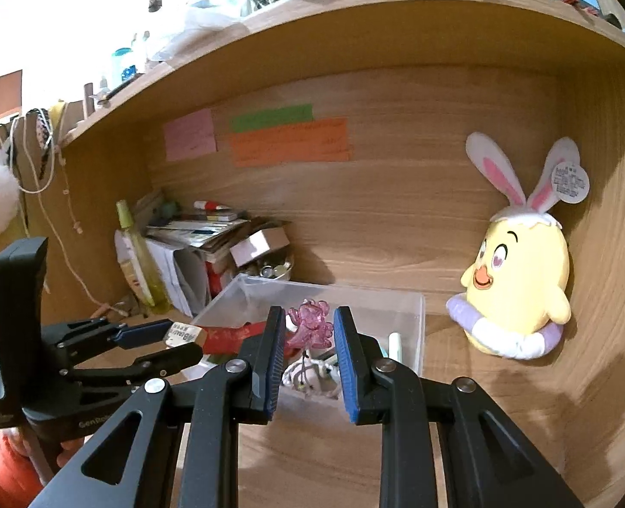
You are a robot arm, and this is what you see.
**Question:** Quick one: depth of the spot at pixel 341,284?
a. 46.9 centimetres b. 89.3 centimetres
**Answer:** a

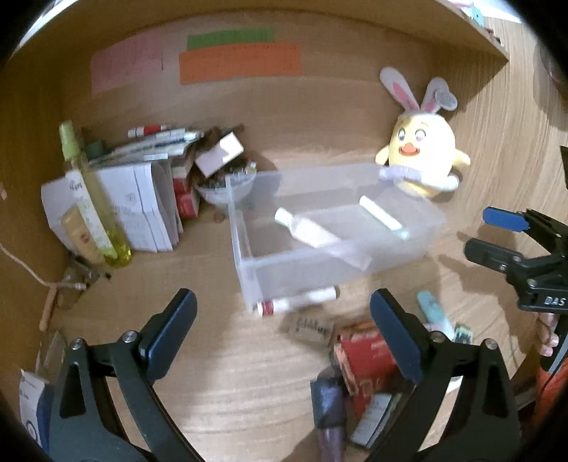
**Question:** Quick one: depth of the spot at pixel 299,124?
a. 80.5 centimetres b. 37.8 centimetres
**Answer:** b

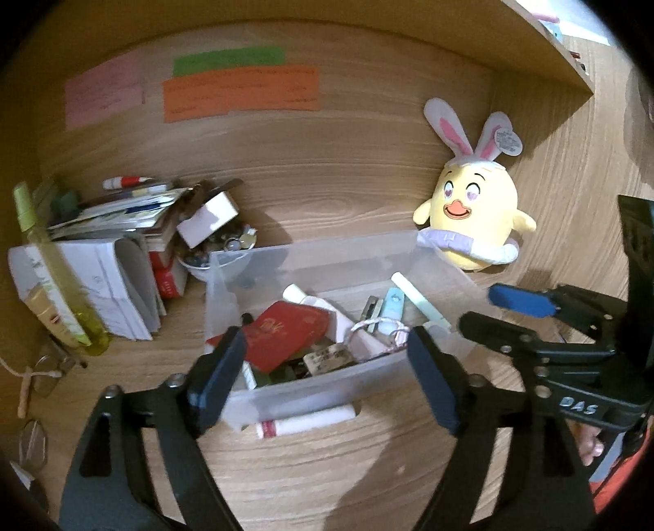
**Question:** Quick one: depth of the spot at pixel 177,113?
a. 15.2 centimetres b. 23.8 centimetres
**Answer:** b

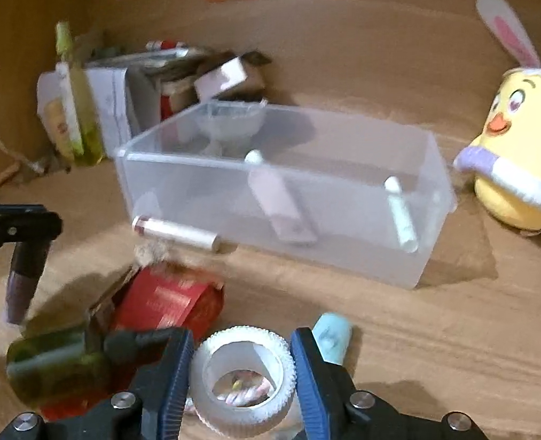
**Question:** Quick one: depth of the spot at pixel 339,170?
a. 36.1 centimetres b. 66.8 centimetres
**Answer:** a

